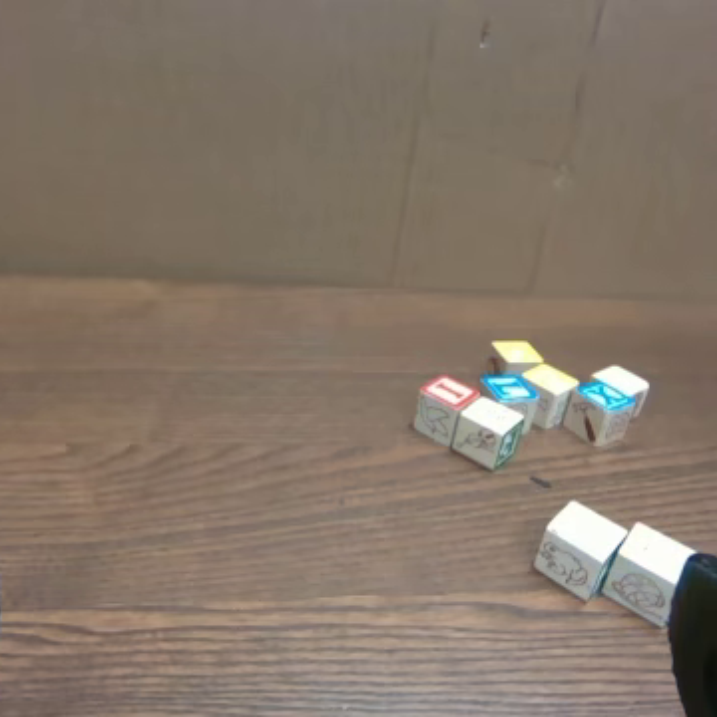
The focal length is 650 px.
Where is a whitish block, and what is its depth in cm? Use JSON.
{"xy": [584, 536], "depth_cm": 31.4}
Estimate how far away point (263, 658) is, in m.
0.275
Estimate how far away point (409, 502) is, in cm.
36.9
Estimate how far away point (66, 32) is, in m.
0.509
